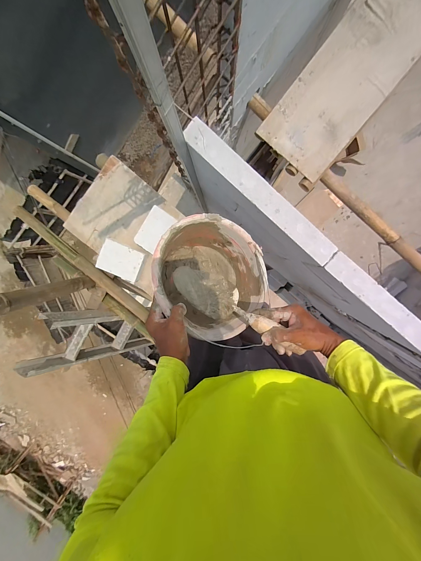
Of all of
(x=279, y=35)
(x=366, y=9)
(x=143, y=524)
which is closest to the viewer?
(x=143, y=524)

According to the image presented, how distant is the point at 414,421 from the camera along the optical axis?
11.57 inches

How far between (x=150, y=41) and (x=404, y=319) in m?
0.964

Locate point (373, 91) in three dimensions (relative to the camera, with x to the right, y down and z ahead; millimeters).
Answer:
(780, -908, 1143)

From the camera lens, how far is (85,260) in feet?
4.002

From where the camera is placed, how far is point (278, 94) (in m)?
1.459

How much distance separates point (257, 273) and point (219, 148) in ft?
1.409

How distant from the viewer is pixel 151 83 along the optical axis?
16.62 inches

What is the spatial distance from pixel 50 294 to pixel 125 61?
0.806 meters

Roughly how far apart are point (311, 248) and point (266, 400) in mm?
584

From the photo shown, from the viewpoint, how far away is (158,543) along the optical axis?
0.534 ft

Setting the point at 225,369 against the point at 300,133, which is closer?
the point at 225,369

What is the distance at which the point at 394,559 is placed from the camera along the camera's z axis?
128 millimetres

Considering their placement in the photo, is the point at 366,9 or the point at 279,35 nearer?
the point at 279,35

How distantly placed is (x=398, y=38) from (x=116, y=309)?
199.1 centimetres

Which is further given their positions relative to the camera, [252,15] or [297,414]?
[252,15]

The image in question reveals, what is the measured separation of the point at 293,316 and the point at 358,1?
1.630m

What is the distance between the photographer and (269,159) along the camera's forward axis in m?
2.557

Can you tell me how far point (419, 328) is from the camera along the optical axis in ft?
2.558

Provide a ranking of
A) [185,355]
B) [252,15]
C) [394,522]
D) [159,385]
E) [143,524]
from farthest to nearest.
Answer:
[252,15], [185,355], [159,385], [143,524], [394,522]

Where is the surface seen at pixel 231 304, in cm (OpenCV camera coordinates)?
(4.2, 4.7, 46.7)

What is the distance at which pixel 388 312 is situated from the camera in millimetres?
777

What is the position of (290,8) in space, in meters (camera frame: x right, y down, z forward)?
(0.299, -1.013, 0.887)
